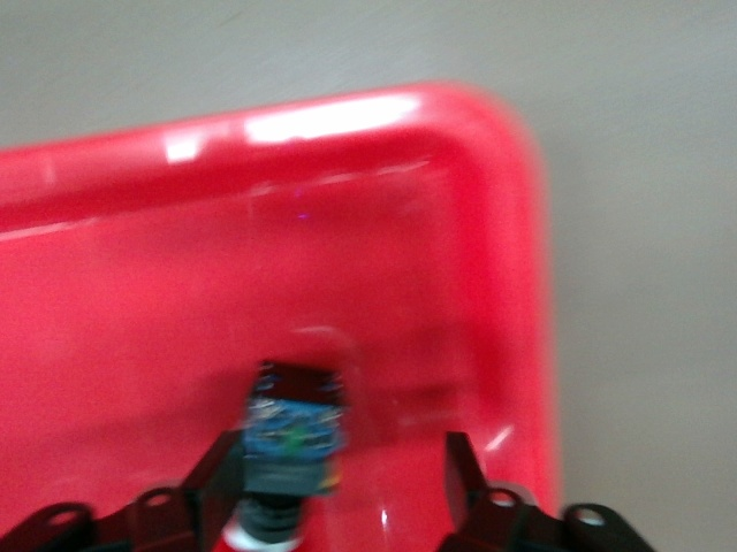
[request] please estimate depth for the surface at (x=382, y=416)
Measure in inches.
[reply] 7.5
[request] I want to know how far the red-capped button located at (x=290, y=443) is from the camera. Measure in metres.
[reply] 0.157
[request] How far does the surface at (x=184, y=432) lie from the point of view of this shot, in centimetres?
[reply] 18.2
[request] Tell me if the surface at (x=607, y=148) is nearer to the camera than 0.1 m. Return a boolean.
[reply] False
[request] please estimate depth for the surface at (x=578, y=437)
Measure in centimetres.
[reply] 20.7
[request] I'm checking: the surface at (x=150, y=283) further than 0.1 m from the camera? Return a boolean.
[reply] True
